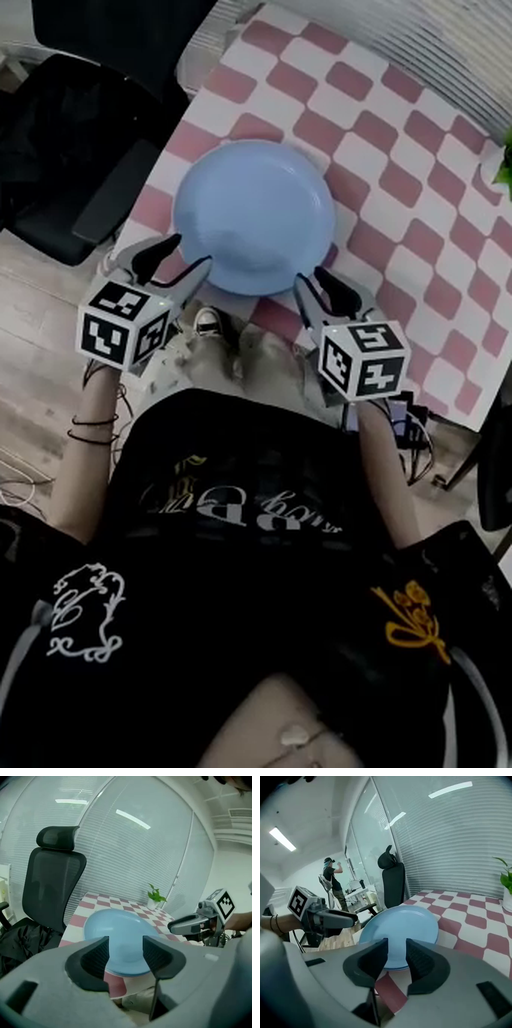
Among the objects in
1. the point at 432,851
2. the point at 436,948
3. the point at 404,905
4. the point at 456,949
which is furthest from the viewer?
the point at 432,851

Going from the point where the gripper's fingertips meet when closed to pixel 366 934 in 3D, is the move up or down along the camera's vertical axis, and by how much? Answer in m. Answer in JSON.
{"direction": "down", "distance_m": 0.060}

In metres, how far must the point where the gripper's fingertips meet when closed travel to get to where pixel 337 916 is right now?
0.14

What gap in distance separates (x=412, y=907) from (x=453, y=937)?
0.602 ft

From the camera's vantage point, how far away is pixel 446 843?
0.29 m

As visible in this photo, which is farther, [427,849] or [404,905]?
[427,849]

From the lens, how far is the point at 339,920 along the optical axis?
163mm

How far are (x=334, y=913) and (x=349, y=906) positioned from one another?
2793 mm

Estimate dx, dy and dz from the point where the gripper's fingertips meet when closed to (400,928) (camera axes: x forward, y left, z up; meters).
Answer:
(0.146, -0.041, -0.044)

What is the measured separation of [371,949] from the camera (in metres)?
0.07

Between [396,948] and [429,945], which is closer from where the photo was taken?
[429,945]

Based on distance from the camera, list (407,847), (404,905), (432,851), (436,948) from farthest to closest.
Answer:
(407,847), (432,851), (404,905), (436,948)

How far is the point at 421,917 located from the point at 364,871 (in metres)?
1.65

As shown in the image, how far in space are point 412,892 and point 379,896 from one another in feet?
2.04

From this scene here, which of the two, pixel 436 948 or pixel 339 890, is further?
pixel 339 890

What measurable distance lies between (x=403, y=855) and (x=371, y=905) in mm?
712

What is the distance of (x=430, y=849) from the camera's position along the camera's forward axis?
394 mm

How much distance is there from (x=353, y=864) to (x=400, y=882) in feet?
7.33

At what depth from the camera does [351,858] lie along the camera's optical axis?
211.9 centimetres

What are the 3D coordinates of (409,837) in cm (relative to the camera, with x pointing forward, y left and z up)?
(46.7, -17.8, 53.0)

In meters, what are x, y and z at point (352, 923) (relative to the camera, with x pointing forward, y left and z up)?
(0.181, 0.087, -0.054)

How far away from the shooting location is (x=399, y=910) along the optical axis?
32.6cm

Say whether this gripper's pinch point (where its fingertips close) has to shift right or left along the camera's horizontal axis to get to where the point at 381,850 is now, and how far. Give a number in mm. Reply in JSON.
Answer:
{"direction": "left", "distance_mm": 79}

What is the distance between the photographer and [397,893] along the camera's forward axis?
61.6cm

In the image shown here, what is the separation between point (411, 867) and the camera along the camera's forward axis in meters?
0.61

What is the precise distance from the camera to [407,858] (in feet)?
1.99

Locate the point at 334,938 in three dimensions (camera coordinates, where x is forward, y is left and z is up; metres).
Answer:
(1.614, 1.340, -0.917)
